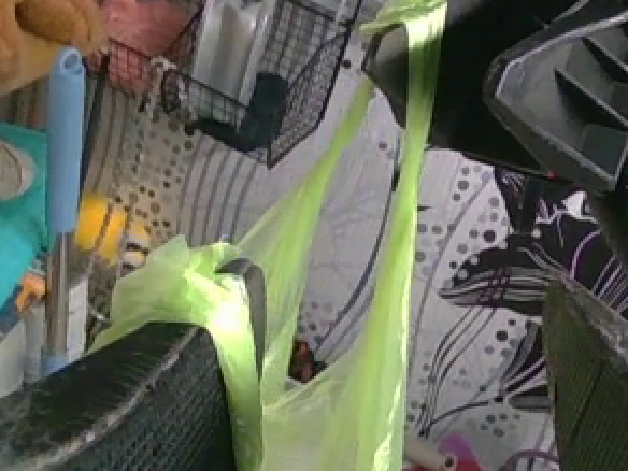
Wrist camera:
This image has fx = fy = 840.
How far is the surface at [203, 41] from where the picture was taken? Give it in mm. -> about 788 mm
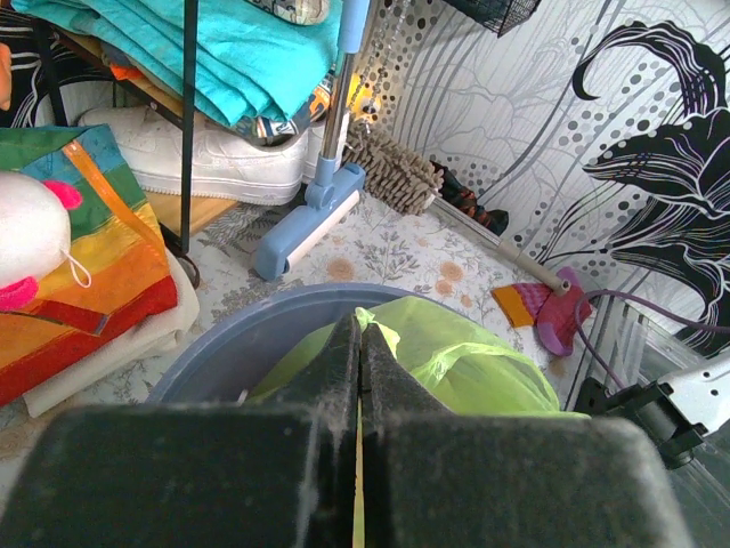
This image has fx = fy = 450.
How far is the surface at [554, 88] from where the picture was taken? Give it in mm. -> about 679 mm
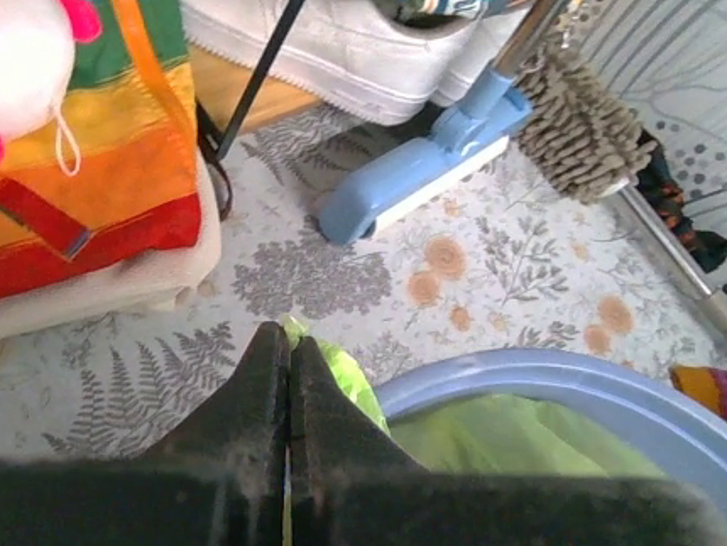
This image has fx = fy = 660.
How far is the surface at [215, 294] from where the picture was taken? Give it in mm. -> about 463 mm
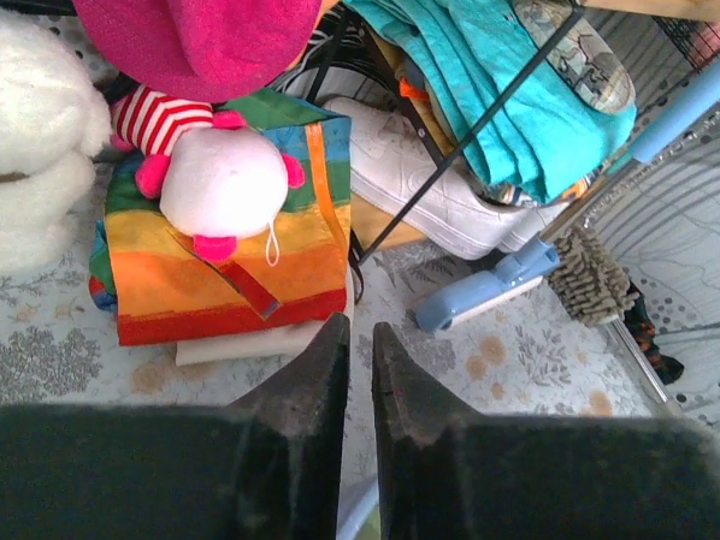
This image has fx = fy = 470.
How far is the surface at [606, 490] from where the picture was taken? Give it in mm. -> about 31 mm
